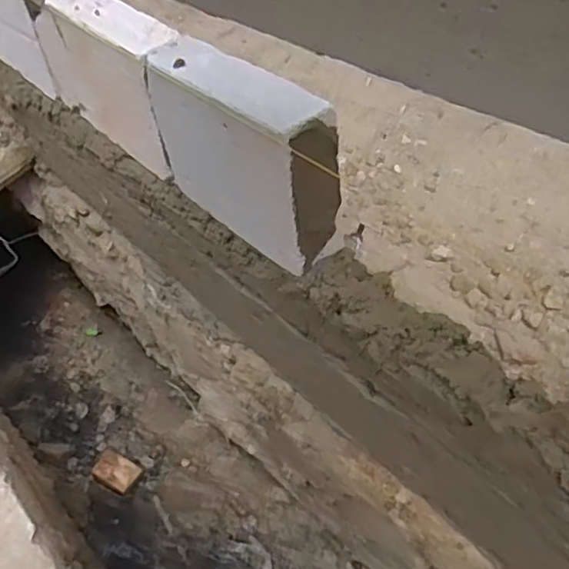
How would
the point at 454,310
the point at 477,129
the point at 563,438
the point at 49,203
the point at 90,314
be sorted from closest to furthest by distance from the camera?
the point at 563,438 < the point at 454,310 < the point at 477,129 < the point at 49,203 < the point at 90,314

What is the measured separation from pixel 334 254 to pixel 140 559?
798 mm

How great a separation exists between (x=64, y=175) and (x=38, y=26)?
0.324m

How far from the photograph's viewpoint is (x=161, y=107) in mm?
764

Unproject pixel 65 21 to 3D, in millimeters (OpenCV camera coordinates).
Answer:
(-313, -375, 866)

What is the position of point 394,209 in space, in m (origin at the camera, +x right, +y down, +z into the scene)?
(0.151, -0.102, 0.829)

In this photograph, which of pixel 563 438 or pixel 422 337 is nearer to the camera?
pixel 563 438

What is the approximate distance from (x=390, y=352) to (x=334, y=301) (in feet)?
0.280

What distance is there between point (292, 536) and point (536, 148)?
817 mm

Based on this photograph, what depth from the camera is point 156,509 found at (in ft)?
4.047

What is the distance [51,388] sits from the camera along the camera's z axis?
1.480m

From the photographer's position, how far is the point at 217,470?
127.2cm

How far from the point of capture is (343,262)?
0.710 metres

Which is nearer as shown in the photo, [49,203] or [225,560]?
[225,560]

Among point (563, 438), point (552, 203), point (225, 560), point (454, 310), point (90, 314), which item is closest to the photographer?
point (563, 438)

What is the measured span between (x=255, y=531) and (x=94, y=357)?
0.624 metres

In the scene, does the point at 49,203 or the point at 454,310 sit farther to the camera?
the point at 49,203

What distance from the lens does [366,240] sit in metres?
0.770

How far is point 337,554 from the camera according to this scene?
111.6 cm

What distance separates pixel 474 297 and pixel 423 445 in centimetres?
18.9

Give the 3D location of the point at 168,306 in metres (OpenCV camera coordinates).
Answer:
(-0.204, 0.039, 1.067)

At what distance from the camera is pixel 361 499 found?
0.763 meters

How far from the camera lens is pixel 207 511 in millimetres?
1218
